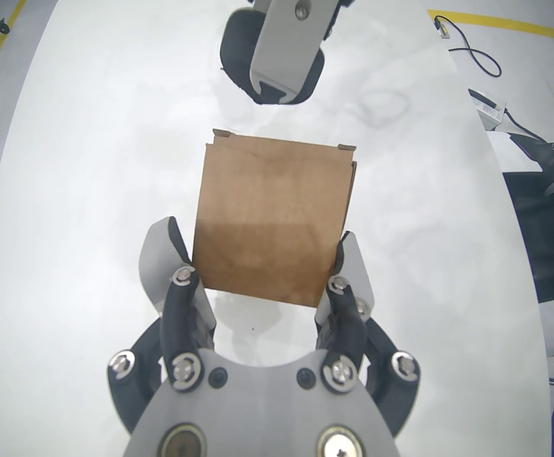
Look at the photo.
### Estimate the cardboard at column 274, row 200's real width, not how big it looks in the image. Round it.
0.08 metres

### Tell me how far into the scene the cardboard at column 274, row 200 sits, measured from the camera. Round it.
0.11 metres

